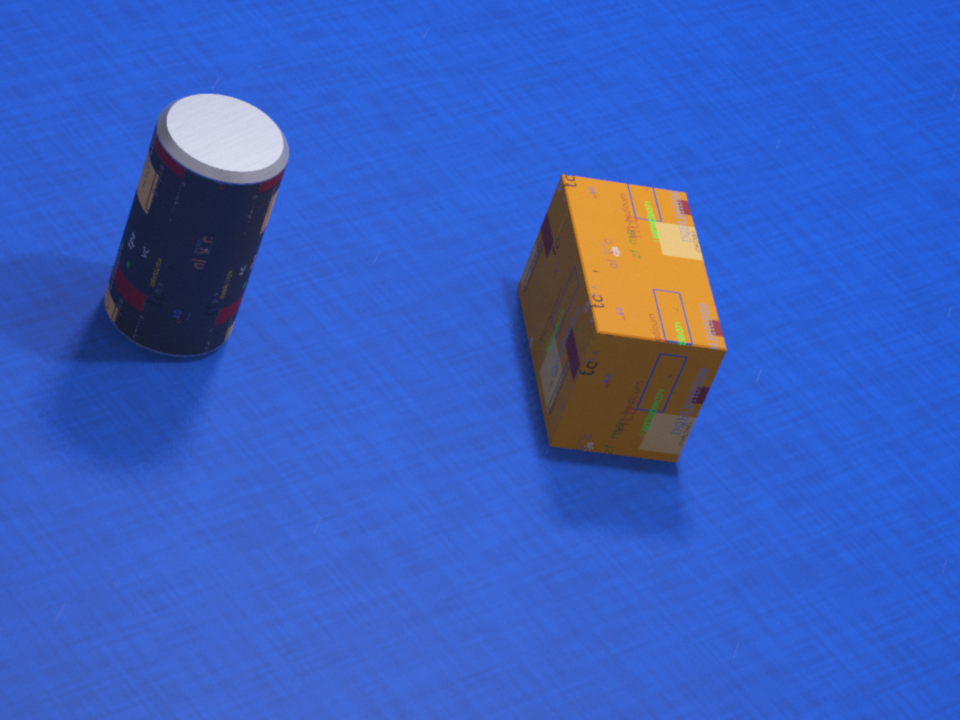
Estimate the real-world distance between the box seen at 620,319 and the can seen at 195,224.
a) 0.34 m
b) 0.14 m
c) 0.22 m
c
The box seen at 620,319 — depth?
a) 3.29 m
b) 1.02 m
c) 5.92 m
d) 1.83 m
d
Please report the distance between the lens and the can seen at 195,224.
a) 1.78 m
b) 0.82 m
a
Range to pixel 683,300?
a) 1.22 m
b) 1.86 m
b
Tell me how far into the scene pixel 658,216 sits, measured from the camera.
a) 2.70 m
b) 1.90 m
b
